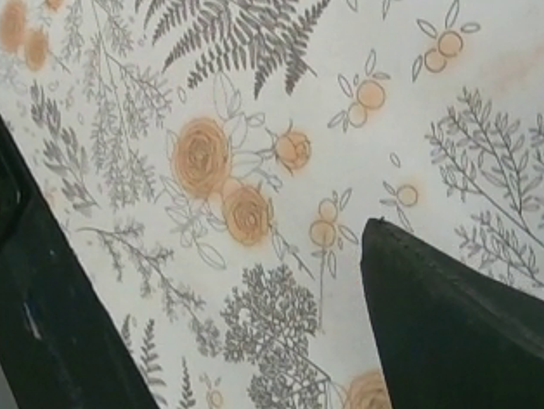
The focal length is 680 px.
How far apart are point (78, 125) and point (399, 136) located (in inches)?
8.46

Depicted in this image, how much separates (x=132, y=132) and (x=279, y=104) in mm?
104

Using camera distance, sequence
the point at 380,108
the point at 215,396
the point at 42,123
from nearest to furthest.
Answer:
the point at 380,108 → the point at 215,396 → the point at 42,123

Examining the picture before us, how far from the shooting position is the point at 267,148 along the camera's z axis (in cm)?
31.2

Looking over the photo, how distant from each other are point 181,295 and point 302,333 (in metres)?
0.076

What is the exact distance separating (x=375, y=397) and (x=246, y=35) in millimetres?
168

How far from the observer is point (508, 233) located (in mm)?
247

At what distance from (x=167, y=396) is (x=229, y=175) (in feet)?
0.397

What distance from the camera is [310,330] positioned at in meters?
0.299

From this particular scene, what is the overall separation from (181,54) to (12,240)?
0.200 meters

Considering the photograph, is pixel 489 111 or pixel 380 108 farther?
pixel 380 108

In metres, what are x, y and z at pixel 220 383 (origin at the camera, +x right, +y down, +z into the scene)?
(-0.025, 0.085, 0.332)

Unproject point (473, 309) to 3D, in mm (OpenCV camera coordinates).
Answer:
(27, 14, 100)

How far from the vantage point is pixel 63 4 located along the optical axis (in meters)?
0.416

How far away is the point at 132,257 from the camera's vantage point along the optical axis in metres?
0.373

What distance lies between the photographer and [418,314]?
4.77 inches

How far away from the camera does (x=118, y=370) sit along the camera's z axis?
38.1 centimetres

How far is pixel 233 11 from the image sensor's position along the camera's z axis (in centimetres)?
32.4

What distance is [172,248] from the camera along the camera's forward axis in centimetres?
35.2

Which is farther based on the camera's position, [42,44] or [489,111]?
[42,44]

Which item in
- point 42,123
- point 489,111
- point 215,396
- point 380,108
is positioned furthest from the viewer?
point 42,123

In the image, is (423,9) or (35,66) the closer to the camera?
(423,9)

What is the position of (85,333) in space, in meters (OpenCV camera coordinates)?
(-0.111, 0.077, 0.400)
